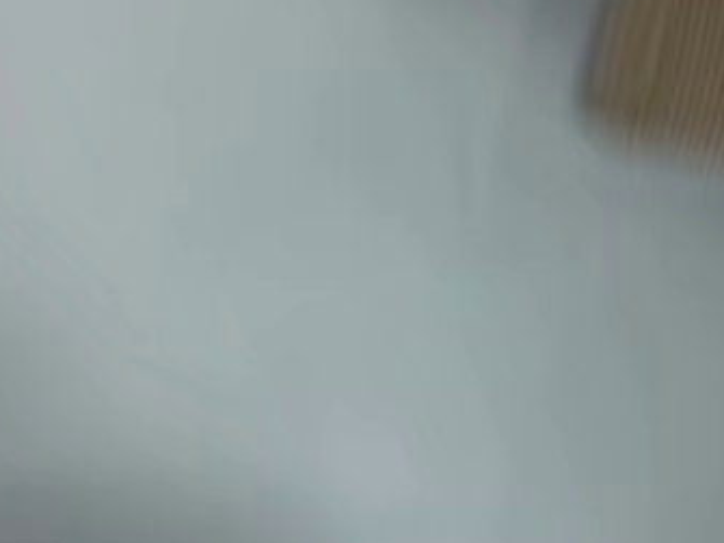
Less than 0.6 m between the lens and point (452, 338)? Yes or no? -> Yes.
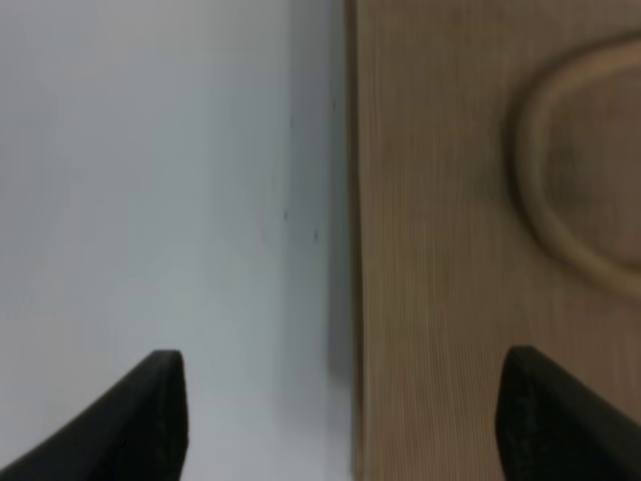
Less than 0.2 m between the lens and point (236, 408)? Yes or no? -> No.
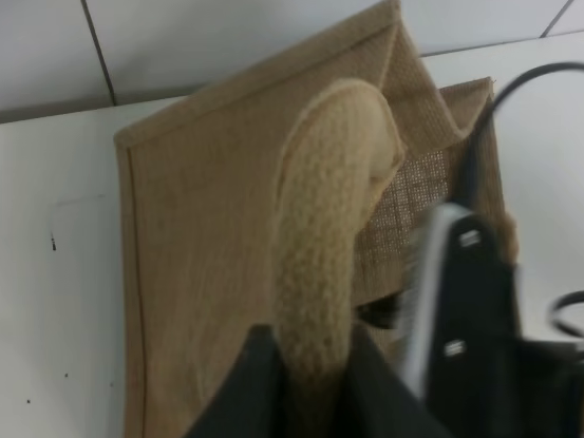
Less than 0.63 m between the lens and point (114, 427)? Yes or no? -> Yes.
